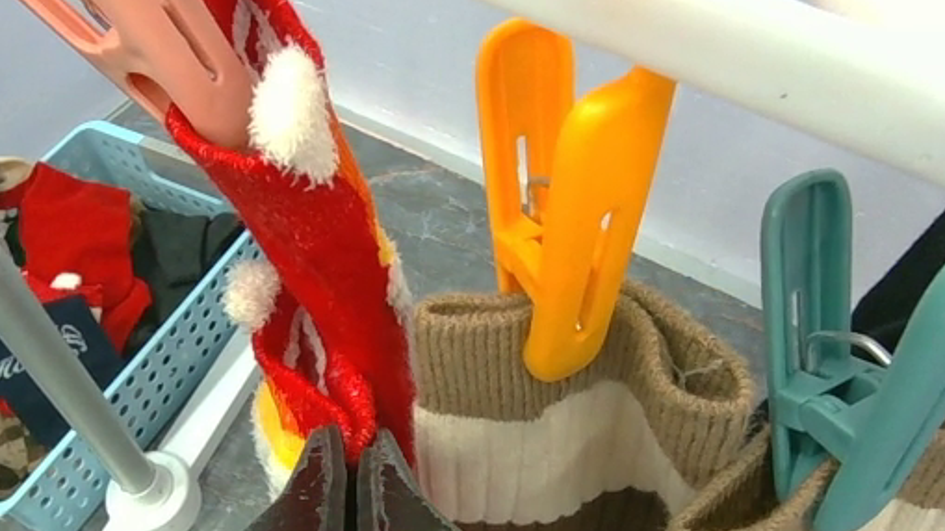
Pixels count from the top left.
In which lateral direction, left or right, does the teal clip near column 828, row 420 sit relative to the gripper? right
